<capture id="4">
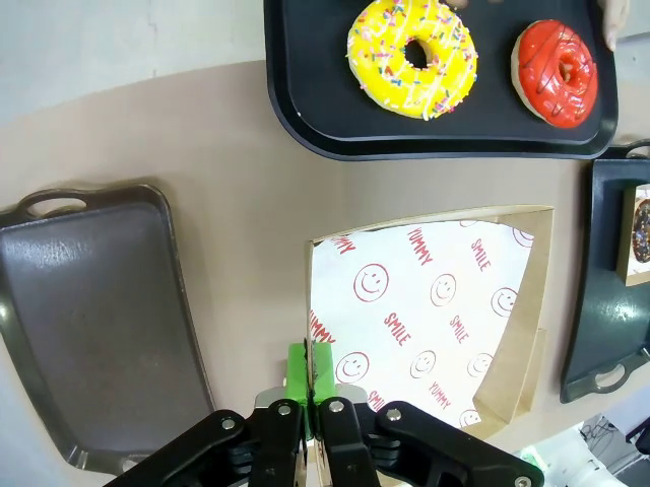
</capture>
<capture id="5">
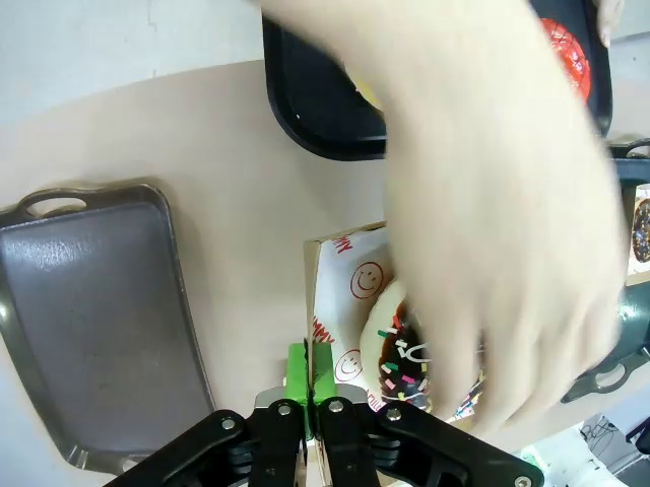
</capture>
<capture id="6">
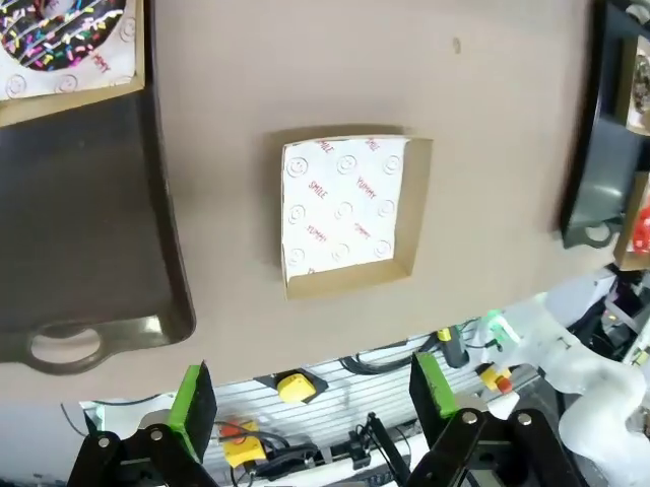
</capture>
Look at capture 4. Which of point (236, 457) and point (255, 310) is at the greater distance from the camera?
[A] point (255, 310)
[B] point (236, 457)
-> [A] point (255, 310)
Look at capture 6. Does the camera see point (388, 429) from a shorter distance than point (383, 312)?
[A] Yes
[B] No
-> [B] No
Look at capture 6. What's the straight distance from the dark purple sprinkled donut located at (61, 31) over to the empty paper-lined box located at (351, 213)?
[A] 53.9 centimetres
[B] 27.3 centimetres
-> [B] 27.3 centimetres
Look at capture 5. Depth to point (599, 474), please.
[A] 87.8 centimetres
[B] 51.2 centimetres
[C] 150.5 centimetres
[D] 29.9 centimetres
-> [B] 51.2 centimetres
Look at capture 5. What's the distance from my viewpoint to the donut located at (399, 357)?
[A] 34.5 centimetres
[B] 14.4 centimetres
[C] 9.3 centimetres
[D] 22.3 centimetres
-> [B] 14.4 centimetres
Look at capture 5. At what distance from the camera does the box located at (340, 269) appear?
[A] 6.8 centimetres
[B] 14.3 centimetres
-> [B] 14.3 centimetres
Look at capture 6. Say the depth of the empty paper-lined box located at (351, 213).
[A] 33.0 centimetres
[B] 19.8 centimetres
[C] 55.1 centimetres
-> [A] 33.0 centimetres
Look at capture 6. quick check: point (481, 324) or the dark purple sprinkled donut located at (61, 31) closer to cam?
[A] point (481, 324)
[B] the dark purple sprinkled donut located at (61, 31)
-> [B] the dark purple sprinkled donut located at (61, 31)
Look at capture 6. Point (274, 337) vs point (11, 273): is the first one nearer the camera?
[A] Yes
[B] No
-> [B] No
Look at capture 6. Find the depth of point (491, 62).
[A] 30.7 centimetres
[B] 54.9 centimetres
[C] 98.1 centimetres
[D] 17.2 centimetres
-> [A] 30.7 centimetres
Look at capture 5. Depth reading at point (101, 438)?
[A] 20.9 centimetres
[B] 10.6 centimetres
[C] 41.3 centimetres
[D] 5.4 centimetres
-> [C] 41.3 centimetres
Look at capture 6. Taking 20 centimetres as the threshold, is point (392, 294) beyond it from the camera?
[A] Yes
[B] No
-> [A] Yes
